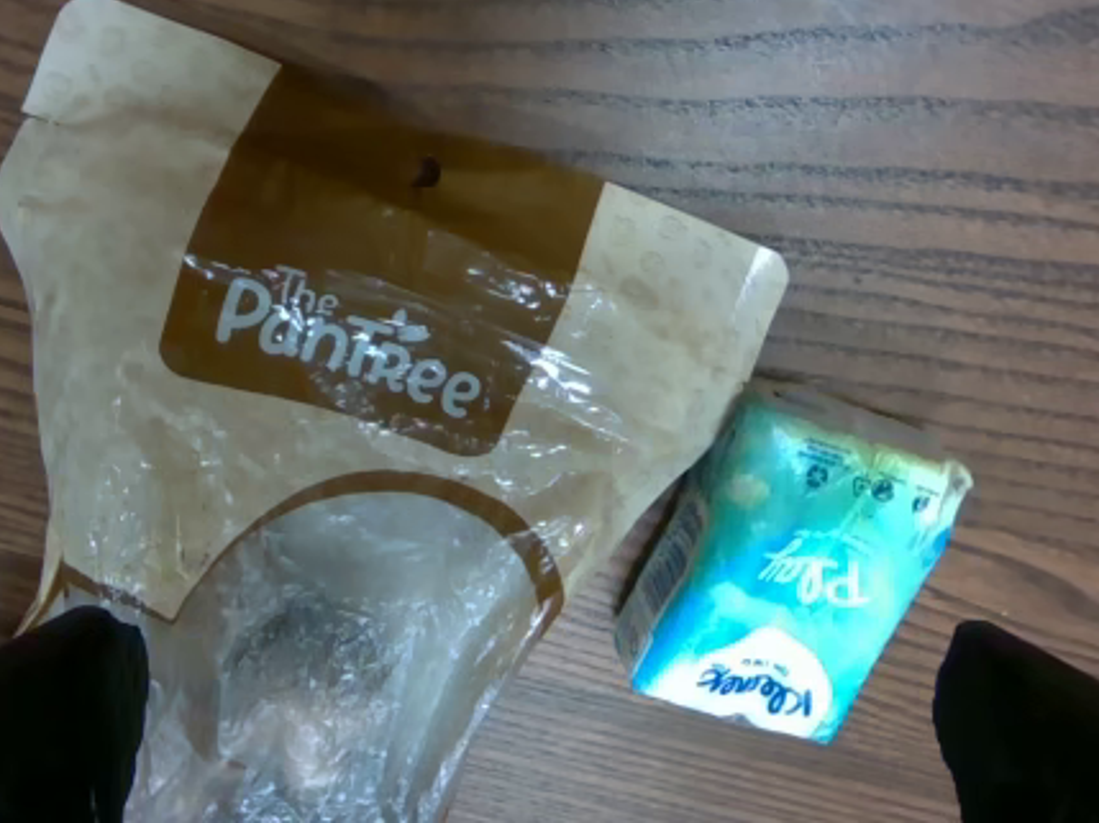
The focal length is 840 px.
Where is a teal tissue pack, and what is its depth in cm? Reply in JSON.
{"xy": [800, 544], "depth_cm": 17.5}
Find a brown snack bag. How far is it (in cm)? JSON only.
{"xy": [395, 339], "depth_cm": 16.6}
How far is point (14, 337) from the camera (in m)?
0.19
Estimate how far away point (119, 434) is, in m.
0.16
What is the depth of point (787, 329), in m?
0.19
